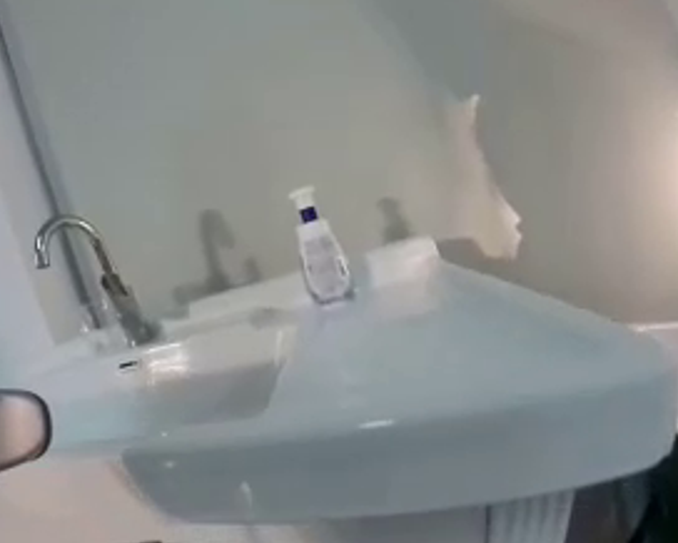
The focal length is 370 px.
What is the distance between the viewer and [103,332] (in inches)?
23.84

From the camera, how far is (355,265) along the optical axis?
0.602m

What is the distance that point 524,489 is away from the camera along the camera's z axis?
14.2cm

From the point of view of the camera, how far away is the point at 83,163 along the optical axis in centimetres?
73.7

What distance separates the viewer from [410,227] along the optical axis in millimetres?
762

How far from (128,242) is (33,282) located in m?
0.232

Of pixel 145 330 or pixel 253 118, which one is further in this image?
pixel 253 118

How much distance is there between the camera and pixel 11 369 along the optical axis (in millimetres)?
639

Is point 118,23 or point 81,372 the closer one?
point 81,372

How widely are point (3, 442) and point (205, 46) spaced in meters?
0.851

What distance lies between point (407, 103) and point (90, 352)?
75.3 cm

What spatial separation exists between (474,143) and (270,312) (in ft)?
1.630

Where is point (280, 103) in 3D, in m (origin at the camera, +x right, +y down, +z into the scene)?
(-0.095, -0.327, 0.741)

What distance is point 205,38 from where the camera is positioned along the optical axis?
0.726 metres

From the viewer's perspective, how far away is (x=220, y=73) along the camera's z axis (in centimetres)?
73.3

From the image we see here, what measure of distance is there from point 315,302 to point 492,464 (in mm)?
450

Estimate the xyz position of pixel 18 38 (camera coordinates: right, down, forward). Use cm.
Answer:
(-72.2, -67.0, 70.5)

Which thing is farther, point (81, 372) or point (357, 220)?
point (357, 220)

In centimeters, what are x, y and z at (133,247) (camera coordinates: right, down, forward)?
(-43.6, -7.0, 75.3)

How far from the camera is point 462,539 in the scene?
189 millimetres

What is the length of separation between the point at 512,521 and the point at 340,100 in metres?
0.719
